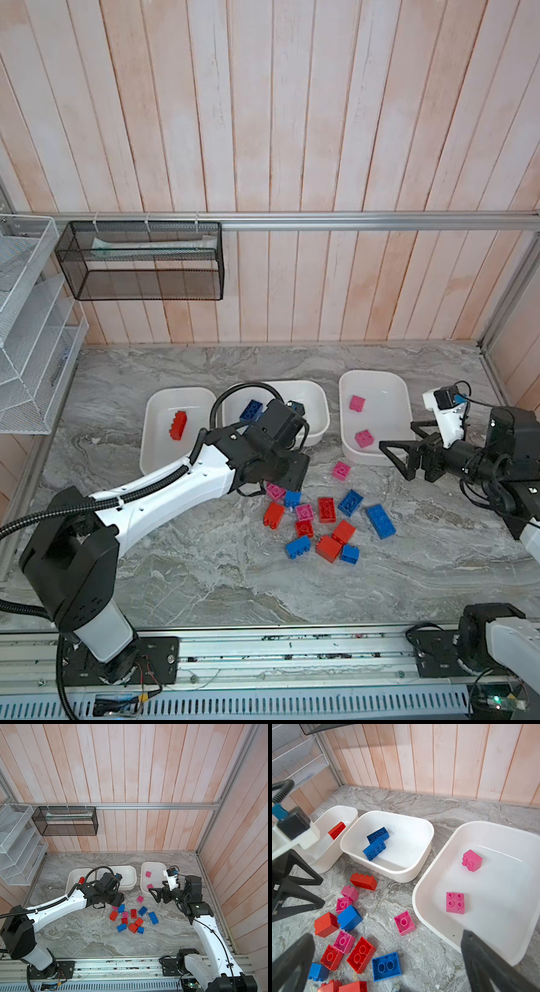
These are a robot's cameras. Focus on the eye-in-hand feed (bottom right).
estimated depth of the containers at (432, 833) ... 0.360 m
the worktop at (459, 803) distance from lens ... 0.500 m
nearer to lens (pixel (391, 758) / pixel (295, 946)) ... Pixel (295, 946)
